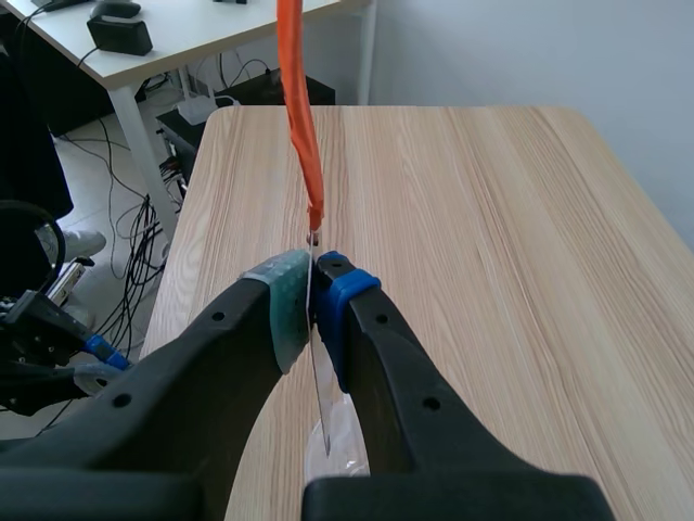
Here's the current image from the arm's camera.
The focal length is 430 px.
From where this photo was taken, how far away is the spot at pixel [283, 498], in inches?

Looks like 12.4 inches.

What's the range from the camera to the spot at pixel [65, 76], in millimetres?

It's about 1702 millimetres away.

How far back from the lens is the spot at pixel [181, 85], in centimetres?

Close to 205.3 centimetres.

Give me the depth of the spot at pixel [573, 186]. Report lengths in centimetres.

The camera is 56.1 centimetres from the spot at pixel [573, 186].

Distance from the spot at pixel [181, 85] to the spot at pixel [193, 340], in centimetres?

About 230.0 centimetres, straight-line.

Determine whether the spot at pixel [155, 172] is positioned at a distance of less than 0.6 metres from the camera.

no

